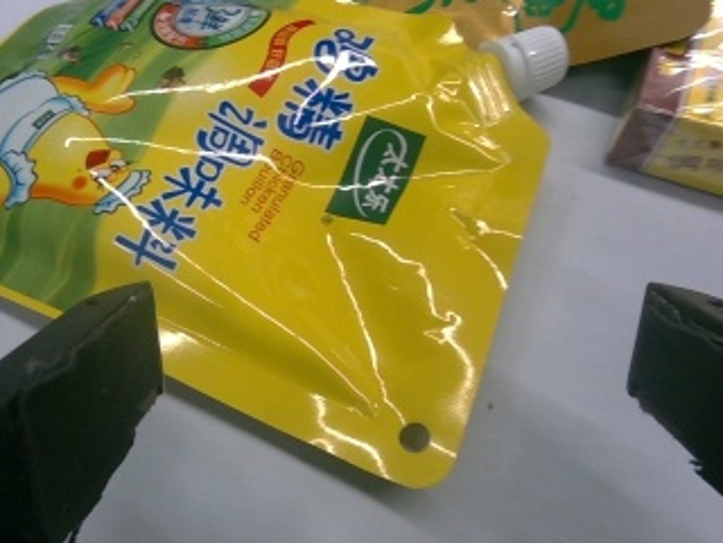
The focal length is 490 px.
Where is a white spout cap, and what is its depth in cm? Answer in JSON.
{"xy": [529, 50], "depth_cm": 15.6}
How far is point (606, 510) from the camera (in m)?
0.113
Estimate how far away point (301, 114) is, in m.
0.151
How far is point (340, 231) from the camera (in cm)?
13.6
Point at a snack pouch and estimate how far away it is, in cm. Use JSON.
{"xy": [269, 159], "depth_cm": 14.7}
